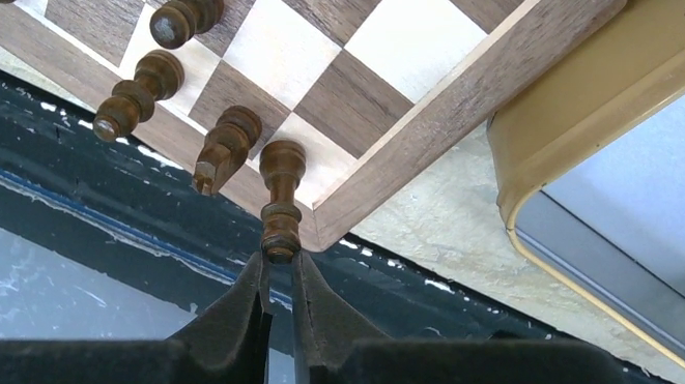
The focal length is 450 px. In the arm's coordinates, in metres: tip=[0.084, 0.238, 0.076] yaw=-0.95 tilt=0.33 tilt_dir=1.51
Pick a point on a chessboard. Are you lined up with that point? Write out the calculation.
Chessboard: at (373, 52)
Going straight down, the gripper lands at: (310, 184)
Gap right in the image: about 0.019 m
Gap up in the image: about 0.056 m
Image right, in the arm's axes = (cos(yaw), sin(yaw)) = (cos(-0.95), sin(-0.95)) = (0.582, -0.813)
Image up, in the arm's axes = (-sin(yaw), cos(yaw)) = (0.813, 0.582)
Move = gap right * image right + gap up * image up = 0.019 * (0.582, -0.813) + 0.056 * (0.813, 0.582) = (0.057, 0.017) m
New position = tip + move = (0.084, 0.238) + (0.057, 0.017) = (0.141, 0.255) m
Distance to move = sqrt(0.057^2 + 0.017^2) = 0.059 m
Lined up (within 0.02 m)? 0.059 >= 0.02, so no
